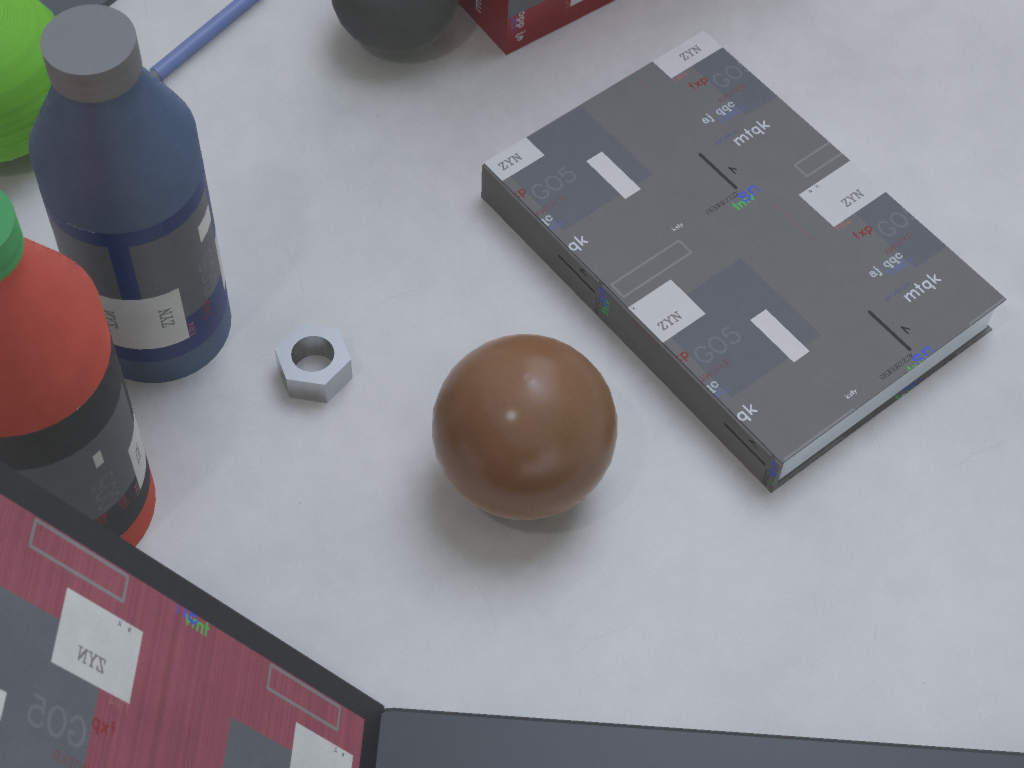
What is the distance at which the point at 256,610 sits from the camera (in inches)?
24.56

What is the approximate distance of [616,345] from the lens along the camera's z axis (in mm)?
689

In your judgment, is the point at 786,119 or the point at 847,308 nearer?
the point at 847,308

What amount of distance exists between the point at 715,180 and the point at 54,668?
35.3 cm

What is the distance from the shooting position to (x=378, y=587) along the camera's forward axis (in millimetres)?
630

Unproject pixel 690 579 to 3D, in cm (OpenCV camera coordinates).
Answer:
(6.5, 7.1, 63.6)

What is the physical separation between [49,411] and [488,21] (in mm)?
311

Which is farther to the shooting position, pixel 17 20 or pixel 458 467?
pixel 17 20

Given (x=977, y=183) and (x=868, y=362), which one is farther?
(x=977, y=183)

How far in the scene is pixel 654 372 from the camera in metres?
0.681

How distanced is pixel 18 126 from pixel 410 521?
0.223 meters

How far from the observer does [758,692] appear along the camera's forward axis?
0.613 meters

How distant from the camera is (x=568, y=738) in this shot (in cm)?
58.9

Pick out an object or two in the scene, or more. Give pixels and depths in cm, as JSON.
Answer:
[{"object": "bottle", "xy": [130, 195], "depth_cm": 57.9}, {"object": "book", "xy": [739, 256], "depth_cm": 68.6}]

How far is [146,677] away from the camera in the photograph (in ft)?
1.621

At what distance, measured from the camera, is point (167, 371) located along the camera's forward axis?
26.28 inches

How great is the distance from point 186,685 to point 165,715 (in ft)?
0.043

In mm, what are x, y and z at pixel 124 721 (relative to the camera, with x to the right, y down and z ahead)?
(-107, 93, 482)
